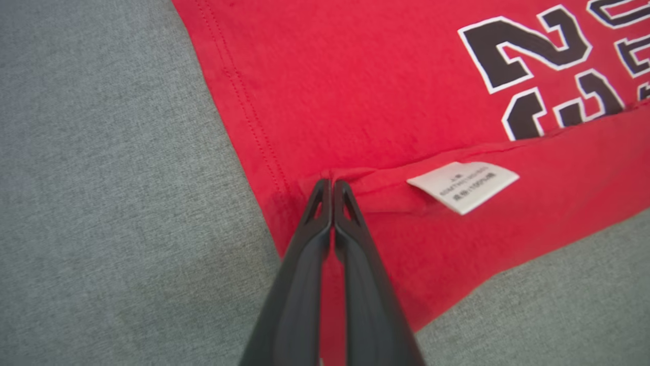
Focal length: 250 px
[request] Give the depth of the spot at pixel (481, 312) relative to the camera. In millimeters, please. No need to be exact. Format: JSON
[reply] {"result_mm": 131}
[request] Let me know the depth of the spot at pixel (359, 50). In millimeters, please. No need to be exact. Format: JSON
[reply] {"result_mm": 140}
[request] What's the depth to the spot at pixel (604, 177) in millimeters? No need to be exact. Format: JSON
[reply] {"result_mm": 135}
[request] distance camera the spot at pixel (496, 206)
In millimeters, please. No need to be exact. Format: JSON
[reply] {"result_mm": 129}
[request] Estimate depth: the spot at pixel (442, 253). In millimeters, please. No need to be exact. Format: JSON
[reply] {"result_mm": 131}
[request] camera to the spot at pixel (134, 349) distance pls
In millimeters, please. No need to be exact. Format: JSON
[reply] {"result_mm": 122}
